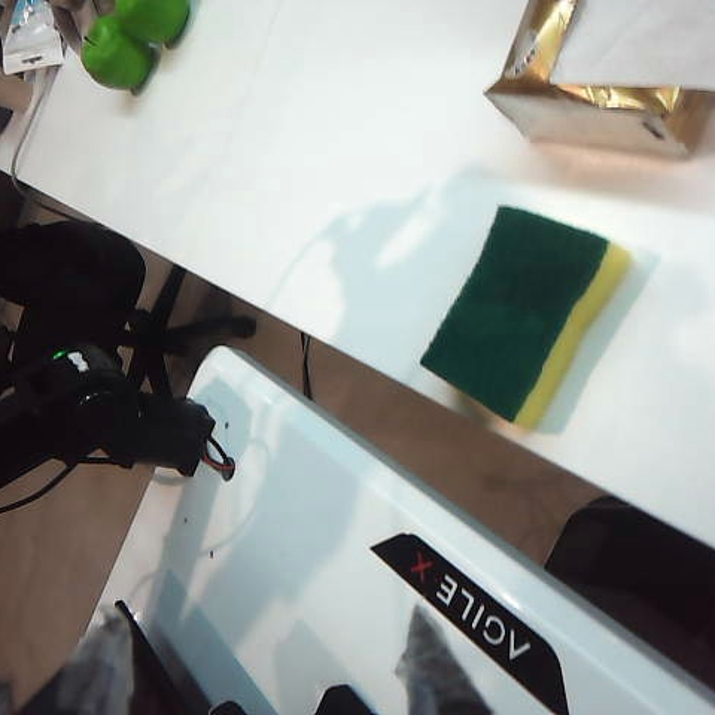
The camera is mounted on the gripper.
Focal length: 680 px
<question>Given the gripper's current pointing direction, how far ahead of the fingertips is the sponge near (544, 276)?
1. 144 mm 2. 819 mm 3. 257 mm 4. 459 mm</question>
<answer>3</answer>
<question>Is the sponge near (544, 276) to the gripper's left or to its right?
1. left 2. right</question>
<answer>2</answer>
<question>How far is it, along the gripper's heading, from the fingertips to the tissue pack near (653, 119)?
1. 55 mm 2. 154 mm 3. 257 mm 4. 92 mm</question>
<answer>3</answer>
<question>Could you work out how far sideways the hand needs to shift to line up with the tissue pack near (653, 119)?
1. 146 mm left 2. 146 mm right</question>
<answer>2</answer>
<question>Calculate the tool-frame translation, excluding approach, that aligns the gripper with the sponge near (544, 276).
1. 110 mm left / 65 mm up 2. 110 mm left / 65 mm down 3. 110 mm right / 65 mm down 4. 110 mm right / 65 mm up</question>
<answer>3</answer>
